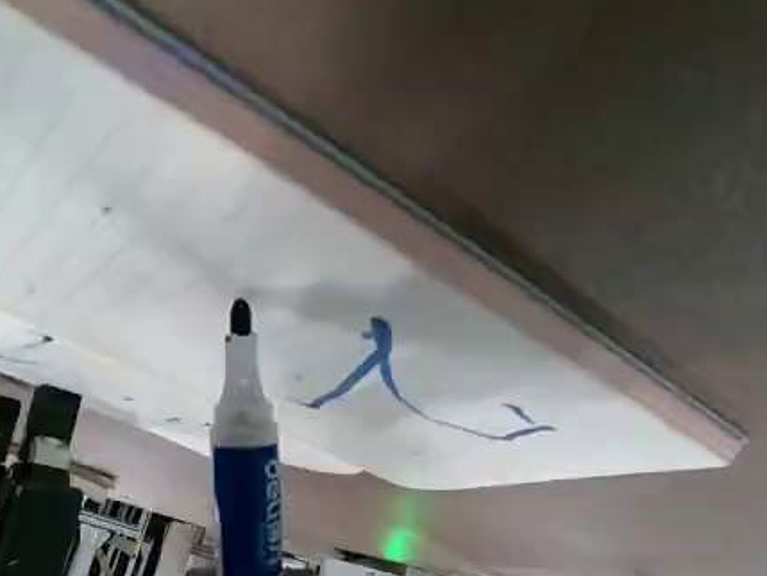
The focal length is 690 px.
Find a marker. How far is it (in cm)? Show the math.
Pixel: (245, 435)
Edges: (220, 540), (280, 538)
Apparent size = sqrt((280 - 220)^2 + (540 - 538)^2) = 60 px
Actual size ≈ 1.2 cm
Distance = focal length * actual size / apparent size = 690 * 1.2 / 60 = 13.8 cm
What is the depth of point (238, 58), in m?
0.095
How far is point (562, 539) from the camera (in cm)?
37.1
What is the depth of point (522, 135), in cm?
9.3
